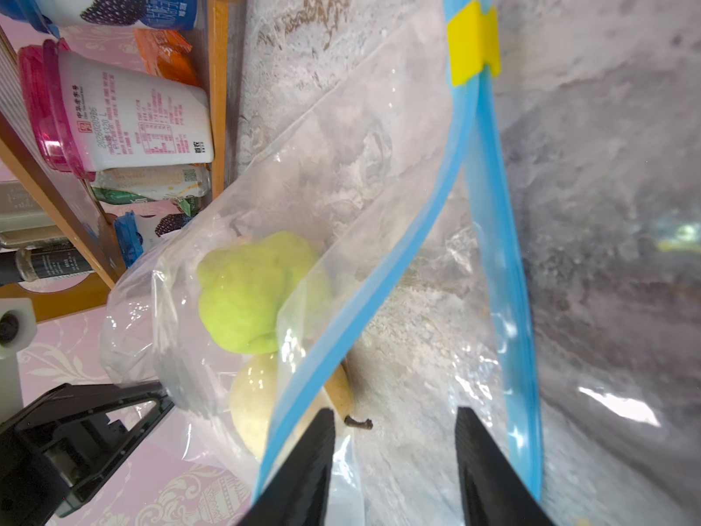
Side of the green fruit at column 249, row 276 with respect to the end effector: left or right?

left

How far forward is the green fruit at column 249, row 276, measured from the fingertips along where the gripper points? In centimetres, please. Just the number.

7.6

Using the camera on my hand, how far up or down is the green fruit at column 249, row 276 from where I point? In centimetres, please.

up 0.8

